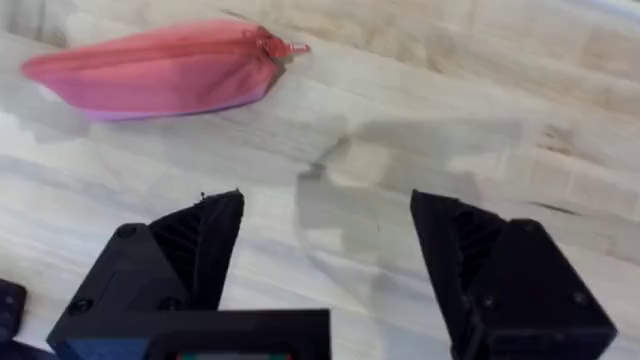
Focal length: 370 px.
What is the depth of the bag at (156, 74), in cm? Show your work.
Physical size ≈ 24.6 cm
Endpoints: (53, 91), (308, 49)
Apparent size = √((308 - 53)² + (91 - 49)²) = 258 px
Depth = focal length × physical size / apparent size = 370 × 24.6 / 258 = 35.3 cm
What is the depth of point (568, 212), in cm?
39.2
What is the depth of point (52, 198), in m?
0.43
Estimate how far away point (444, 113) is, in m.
0.39
